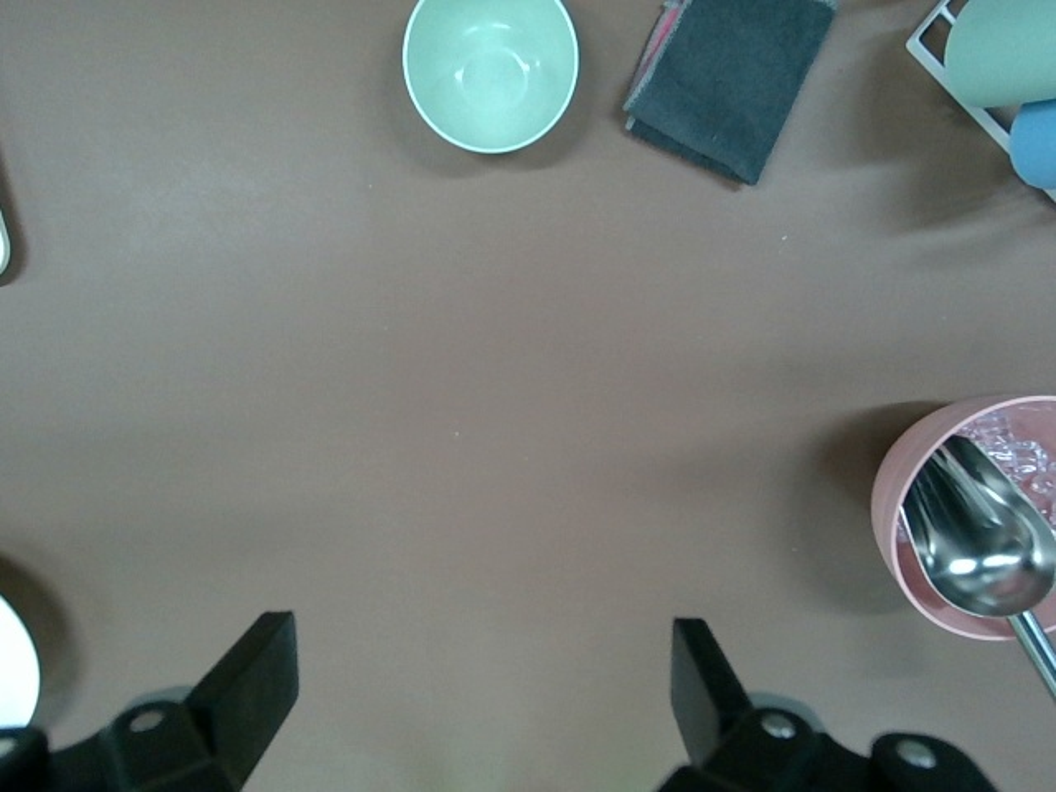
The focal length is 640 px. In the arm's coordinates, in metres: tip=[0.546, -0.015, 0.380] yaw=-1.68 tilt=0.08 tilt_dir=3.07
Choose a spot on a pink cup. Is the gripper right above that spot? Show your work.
Pink cup: pixel (918, 446)
Going straight down, the gripper lands at: (513, 381)
Error right in the image: about 0.305 m
Error up in the image: about -0.042 m
Image right, in the arm's axes = (cos(yaw), sin(yaw)) = (cos(-1.68), sin(-1.68)) = (-0.109, -0.994)
Image up, in the arm's axes = (-sin(yaw), cos(yaw)) = (0.994, -0.109)
Move = error right * image right + error up * image up = 0.305 * (-0.109, -0.994) + (-0.042) * (0.994, -0.109) = (-0.075, -0.299) m
New position = tip + move = (0.546, -0.015) + (-0.075, -0.299) = (0.471, -0.314) m
Distance to move = sqrt((-0.075)^2 + (-0.299)^2) = 0.308 m
Lined up (within 0.02 m)? 0.308 >= 0.02, so no
